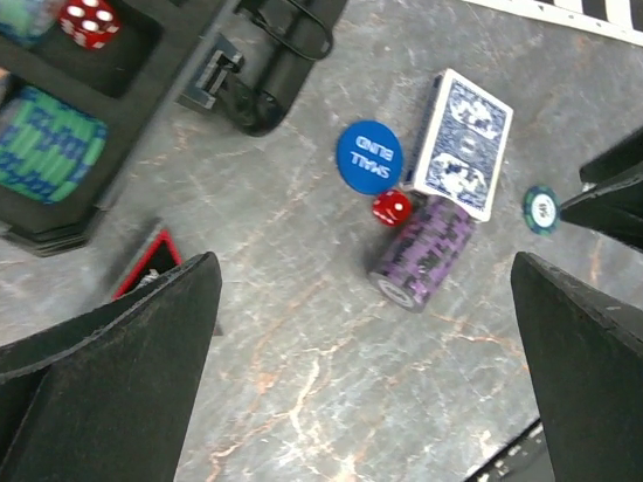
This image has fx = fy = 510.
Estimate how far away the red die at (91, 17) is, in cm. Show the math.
True size ≈ 2.0 cm
Edges: (72, 36), (106, 3)
Size in pixels = √((106 − 72)² + (36 − 3)²) = 47 px
Depth = focal length × true size / size in pixels = 510 × 2.0 / 47 = 21.7 cm
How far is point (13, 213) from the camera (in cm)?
19.3
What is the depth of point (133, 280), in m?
0.252
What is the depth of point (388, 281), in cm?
30.0
